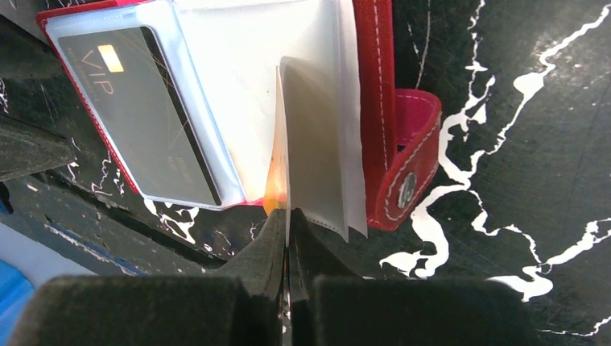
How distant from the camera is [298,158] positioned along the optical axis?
0.133 m

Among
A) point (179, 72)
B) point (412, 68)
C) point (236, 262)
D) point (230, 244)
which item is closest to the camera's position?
point (236, 262)

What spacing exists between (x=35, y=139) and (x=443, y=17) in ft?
0.480

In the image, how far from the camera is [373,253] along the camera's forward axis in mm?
173

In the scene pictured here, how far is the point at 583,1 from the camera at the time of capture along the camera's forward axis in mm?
86

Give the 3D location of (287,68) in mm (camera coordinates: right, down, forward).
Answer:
(-6, -35, 117)

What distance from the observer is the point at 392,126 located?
0.113 meters

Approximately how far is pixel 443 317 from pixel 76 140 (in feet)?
0.778

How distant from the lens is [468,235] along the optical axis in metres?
0.145

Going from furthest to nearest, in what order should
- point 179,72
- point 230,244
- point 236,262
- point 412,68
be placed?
point 230,244 > point 179,72 > point 412,68 > point 236,262

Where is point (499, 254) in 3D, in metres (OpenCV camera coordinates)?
(0.079, 0.033, 0.145)

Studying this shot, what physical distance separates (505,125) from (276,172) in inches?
3.17

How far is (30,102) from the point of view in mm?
201

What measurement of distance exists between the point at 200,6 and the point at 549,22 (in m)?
0.103

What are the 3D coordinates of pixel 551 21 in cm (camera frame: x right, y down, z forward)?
(6.3, -3.9, 9.1)

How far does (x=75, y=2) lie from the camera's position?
0.142 meters

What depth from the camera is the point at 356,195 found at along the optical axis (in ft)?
0.430

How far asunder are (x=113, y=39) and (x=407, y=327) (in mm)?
144

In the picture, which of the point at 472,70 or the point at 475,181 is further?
the point at 475,181

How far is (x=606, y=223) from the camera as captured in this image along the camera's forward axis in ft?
0.394

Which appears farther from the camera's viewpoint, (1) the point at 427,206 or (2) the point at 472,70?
(1) the point at 427,206

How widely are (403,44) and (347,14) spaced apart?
20mm
